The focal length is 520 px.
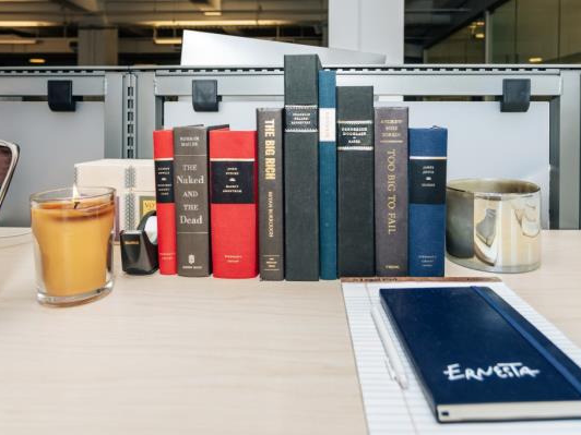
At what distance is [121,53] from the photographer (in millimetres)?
9737

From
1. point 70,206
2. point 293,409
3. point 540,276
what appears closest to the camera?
point 293,409

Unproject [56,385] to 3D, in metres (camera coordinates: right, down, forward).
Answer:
(-0.21, 0.15, 0.47)

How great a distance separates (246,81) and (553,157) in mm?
710

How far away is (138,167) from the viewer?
971 mm

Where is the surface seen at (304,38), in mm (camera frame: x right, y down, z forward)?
(223, -2931, 8587)

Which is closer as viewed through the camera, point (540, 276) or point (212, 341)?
point (212, 341)

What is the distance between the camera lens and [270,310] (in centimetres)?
66

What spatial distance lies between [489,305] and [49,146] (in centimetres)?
107

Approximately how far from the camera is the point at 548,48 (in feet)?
13.8

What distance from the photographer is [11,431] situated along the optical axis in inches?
15.7

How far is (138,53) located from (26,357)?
33.9 feet

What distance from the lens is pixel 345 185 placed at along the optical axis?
2.57 feet

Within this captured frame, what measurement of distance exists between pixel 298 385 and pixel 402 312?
189mm

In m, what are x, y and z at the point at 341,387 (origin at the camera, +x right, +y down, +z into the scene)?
(0.04, 0.15, 0.46)

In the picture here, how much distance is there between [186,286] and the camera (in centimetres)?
76

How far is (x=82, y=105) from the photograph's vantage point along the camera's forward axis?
1244 millimetres

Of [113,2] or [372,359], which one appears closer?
[372,359]

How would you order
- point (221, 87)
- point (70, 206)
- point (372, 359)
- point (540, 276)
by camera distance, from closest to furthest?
1. point (372, 359)
2. point (70, 206)
3. point (540, 276)
4. point (221, 87)

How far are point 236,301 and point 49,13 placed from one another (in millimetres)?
8190

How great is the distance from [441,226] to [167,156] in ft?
1.41

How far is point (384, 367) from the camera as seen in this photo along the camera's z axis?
0.50 meters

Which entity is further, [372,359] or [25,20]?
[25,20]
